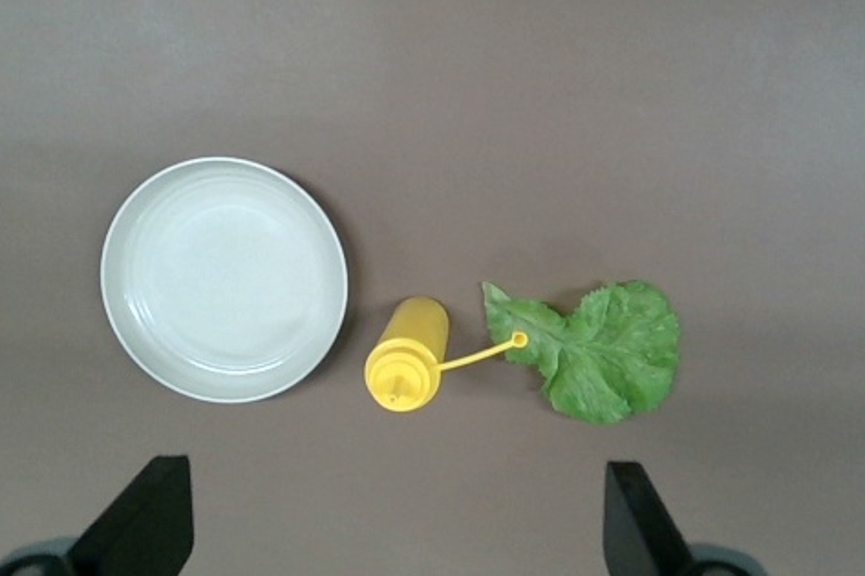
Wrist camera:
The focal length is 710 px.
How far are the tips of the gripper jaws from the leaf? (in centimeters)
Distance is 42.5 cm.
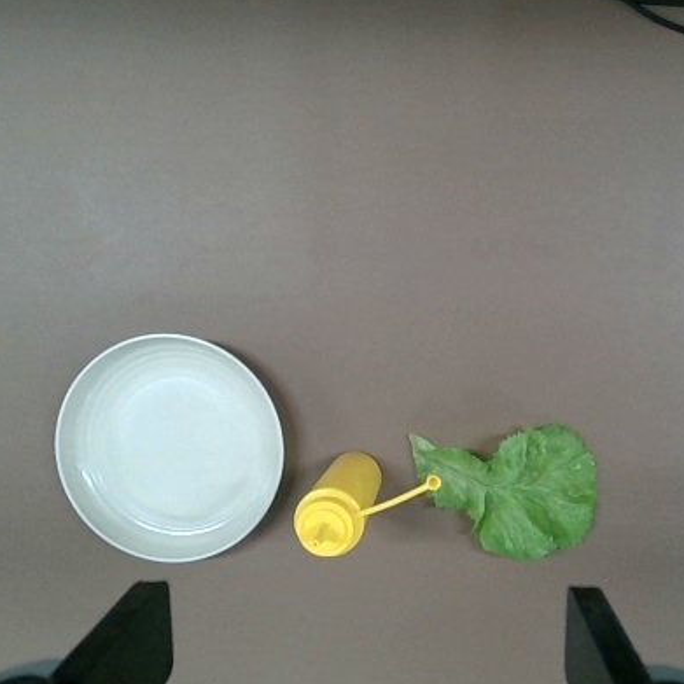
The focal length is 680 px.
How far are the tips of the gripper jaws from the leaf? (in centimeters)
Distance is 43.4 cm.
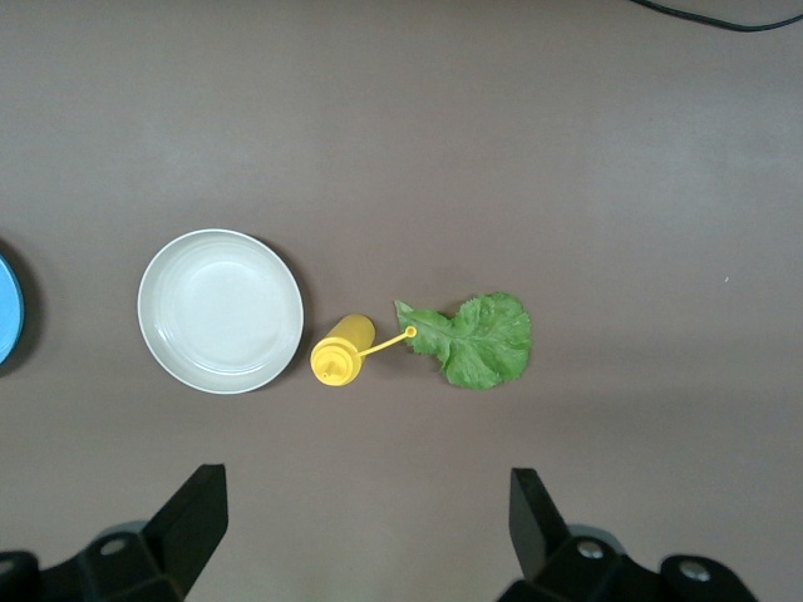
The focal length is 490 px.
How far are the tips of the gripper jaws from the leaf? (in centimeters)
Distance is 42.1 cm.
